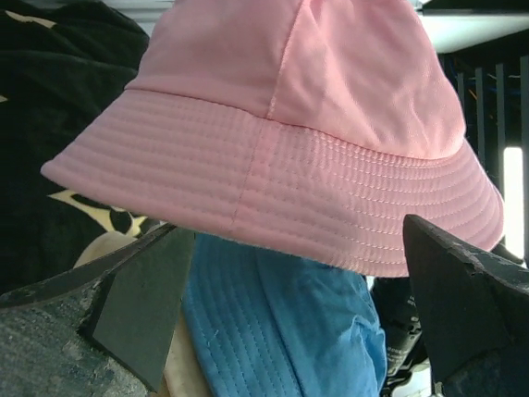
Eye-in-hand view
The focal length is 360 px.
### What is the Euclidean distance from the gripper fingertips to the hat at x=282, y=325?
approx 99 millimeters

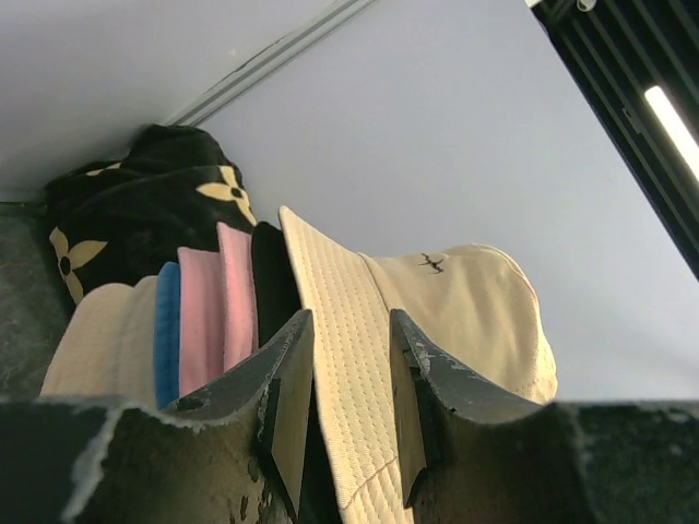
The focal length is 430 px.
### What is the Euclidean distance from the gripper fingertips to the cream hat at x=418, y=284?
approx 115 millimeters

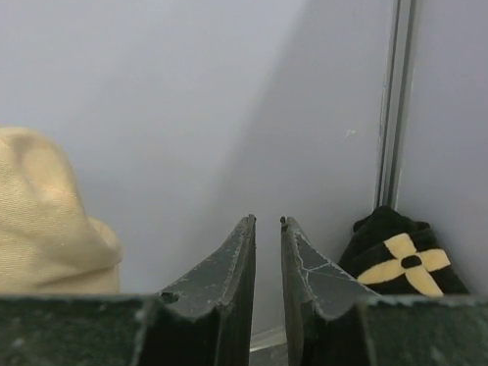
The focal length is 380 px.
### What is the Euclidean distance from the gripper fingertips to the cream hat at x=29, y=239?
approx 103 millimeters

